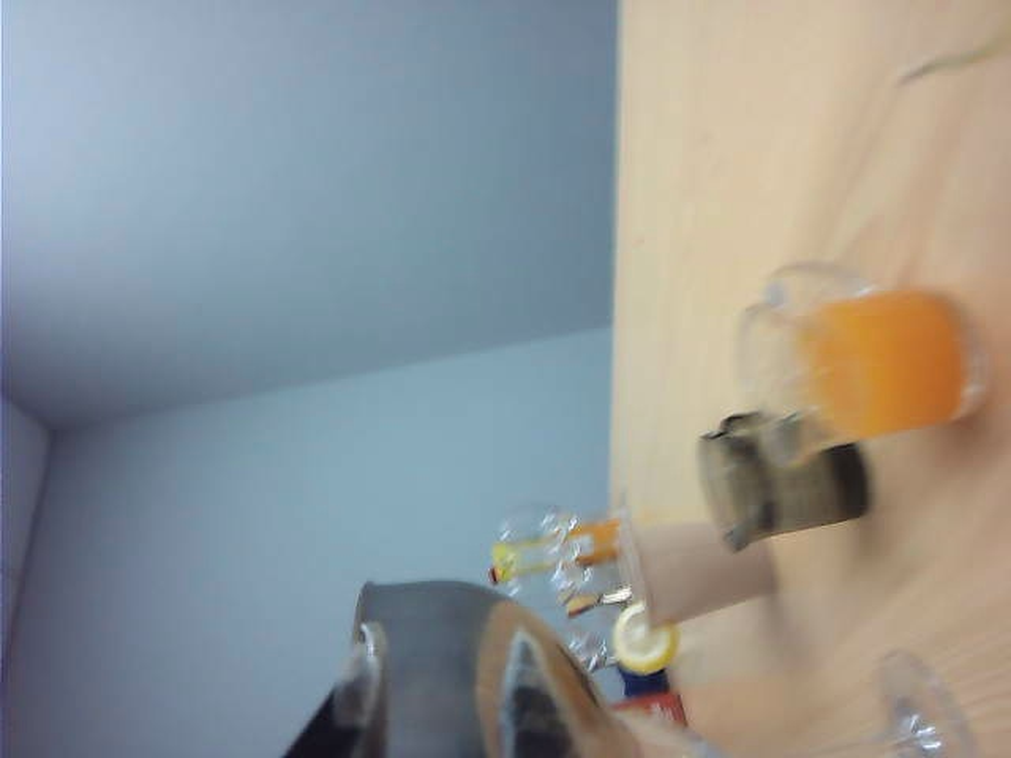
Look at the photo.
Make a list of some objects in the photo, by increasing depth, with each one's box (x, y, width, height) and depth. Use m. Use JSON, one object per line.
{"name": "glass of orange juice", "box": [738, 262, 248, 201], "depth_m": 0.243}
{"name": "clear wine glass", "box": [787, 651, 191, 107], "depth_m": 0.320}
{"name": "dark glass cup", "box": [698, 412, 171, 139], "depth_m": 0.337}
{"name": "beige cup", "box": [619, 516, 157, 109], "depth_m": 0.480}
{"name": "clear wine glass", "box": [562, 622, 51, 51], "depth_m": 1.061}
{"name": "clear wine glass", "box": [498, 502, 94, 103], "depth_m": 1.168}

